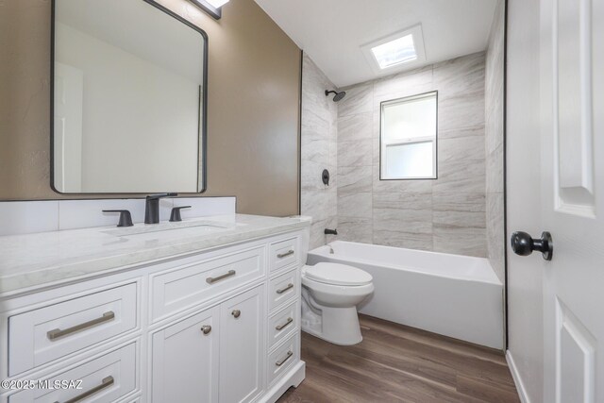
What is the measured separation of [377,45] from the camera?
2.25m

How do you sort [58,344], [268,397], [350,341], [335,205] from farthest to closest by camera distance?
1. [335,205]
2. [350,341]
3. [268,397]
4. [58,344]

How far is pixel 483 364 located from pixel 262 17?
292 cm

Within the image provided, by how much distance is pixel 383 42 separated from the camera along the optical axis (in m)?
2.20

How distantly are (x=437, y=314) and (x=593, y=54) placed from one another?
1907 millimetres

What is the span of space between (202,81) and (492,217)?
2.41 metres

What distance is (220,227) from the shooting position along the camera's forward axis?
1.16 meters

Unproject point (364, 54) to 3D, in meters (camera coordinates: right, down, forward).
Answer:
(0.62, -1.46, 2.38)

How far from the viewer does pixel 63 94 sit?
3.08 ft

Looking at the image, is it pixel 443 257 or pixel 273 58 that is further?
pixel 443 257

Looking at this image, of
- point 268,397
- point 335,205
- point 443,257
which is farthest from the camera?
point 335,205

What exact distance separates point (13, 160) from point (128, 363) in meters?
0.80

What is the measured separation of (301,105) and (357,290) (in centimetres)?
178

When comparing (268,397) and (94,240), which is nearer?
(94,240)

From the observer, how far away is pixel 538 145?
0.99 meters

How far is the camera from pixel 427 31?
2.05 meters

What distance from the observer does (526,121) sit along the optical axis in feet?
3.79

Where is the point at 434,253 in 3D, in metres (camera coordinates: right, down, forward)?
(1.36, 0.53, 2.46)

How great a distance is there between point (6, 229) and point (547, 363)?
1.66 m

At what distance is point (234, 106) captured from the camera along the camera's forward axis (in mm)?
1644

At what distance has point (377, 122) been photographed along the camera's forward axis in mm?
2840

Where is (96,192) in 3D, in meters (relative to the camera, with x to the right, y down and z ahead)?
(-0.88, -0.04, 1.03)
